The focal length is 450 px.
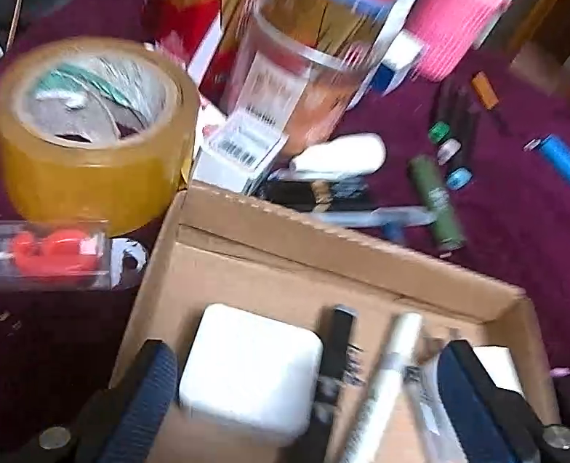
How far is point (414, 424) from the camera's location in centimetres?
19.8

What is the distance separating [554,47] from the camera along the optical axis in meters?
4.06

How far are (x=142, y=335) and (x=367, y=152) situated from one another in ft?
0.62

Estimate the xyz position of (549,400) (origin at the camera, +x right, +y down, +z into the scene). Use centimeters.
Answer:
(13.8, 9.0, 19.3)

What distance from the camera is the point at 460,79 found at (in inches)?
19.54

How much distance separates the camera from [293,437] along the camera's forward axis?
16.0 cm

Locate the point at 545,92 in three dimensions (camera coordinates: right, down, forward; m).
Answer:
(0.438, -0.235, 0.636)

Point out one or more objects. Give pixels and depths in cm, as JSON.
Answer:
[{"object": "white charger", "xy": [249, 381], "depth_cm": 16.1}, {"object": "cardboard box", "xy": [347, 247], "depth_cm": 21.4}]

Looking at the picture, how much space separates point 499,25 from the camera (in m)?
1.19

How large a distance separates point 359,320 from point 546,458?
0.16m

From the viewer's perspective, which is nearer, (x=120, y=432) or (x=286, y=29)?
(x=120, y=432)

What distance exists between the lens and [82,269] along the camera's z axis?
186 mm

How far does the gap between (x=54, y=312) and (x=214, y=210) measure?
3.42 inches

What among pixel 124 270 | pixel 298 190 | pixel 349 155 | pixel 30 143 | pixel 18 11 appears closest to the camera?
pixel 30 143

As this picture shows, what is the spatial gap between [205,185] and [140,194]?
3.1 centimetres

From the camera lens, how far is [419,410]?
20.3 cm

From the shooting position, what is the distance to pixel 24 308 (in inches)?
6.72

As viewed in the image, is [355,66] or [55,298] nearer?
[55,298]
